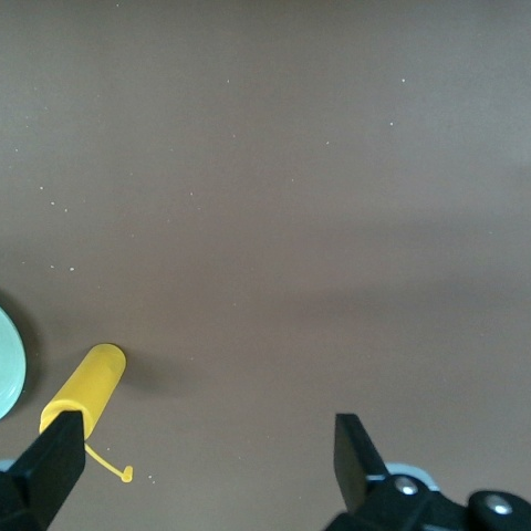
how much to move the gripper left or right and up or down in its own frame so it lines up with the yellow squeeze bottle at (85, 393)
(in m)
left 0.137 metres; down 0.089 metres

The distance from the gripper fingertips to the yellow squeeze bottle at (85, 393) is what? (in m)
0.288 metres

